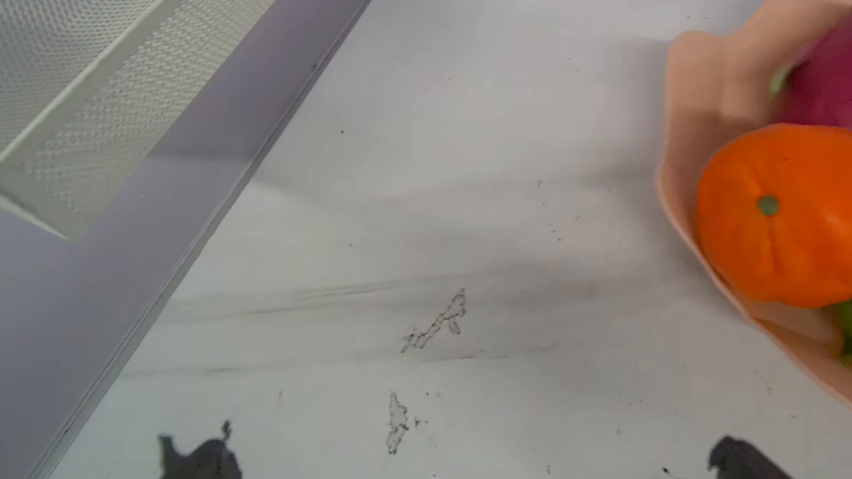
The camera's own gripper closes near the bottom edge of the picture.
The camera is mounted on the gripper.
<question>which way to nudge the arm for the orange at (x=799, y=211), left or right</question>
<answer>right</answer>
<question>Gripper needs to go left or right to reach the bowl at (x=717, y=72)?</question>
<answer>right</answer>
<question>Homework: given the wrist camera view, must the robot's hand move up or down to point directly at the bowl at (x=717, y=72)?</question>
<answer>up</answer>
